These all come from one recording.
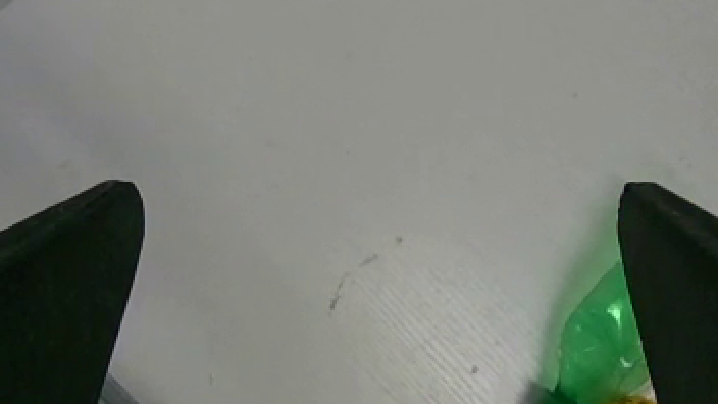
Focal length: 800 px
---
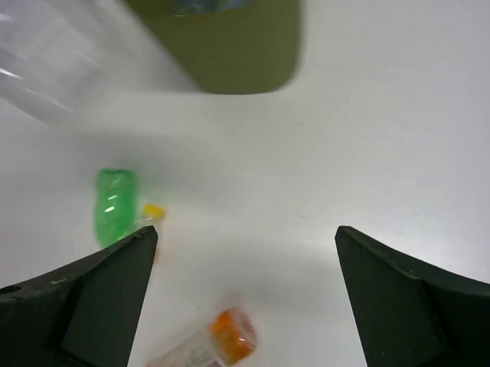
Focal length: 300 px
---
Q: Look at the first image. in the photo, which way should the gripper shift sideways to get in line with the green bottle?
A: right
